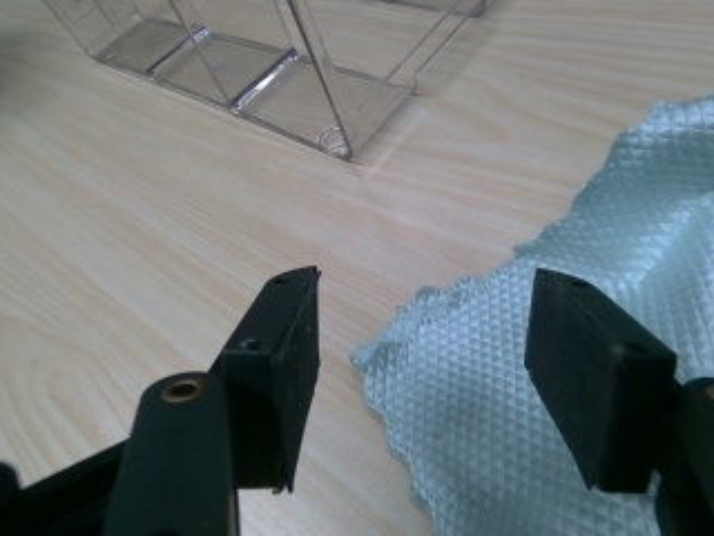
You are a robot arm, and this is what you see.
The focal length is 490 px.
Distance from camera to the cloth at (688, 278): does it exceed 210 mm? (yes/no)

No

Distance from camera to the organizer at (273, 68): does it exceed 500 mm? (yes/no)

No

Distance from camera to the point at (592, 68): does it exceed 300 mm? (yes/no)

No

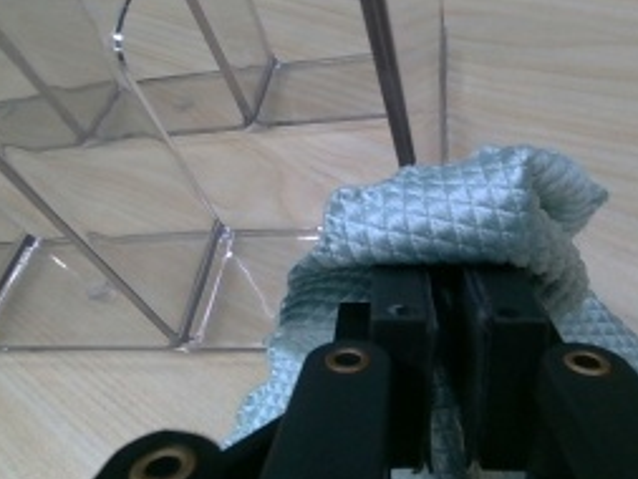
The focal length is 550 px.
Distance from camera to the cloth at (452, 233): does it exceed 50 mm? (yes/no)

Yes

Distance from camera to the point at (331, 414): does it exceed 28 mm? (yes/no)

Yes

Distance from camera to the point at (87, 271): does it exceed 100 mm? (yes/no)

Yes

